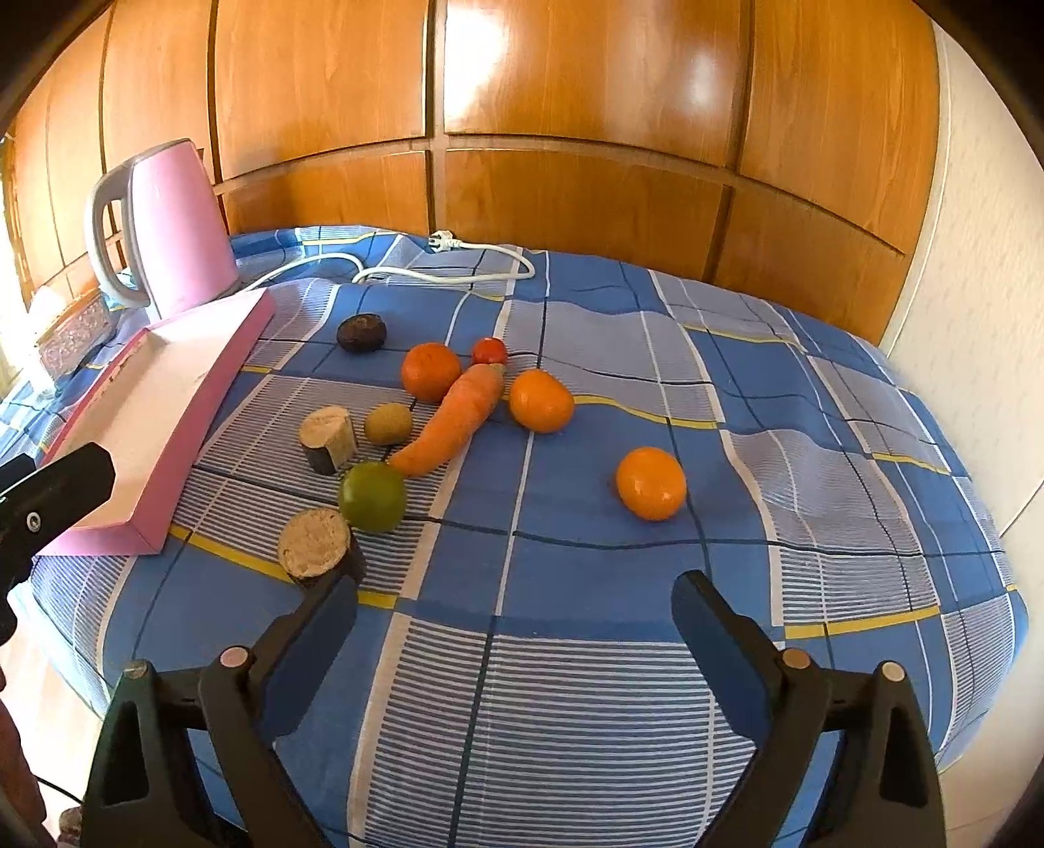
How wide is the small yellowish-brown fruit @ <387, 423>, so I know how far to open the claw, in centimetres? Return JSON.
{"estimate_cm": 2.9}
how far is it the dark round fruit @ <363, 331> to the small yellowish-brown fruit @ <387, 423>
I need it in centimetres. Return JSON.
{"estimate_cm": 12.1}
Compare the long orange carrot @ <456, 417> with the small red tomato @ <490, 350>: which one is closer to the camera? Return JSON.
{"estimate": "long orange carrot"}
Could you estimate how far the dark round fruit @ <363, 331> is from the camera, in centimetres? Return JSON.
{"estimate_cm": 29.5}
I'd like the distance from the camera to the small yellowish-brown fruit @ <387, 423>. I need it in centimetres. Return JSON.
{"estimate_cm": 22.0}
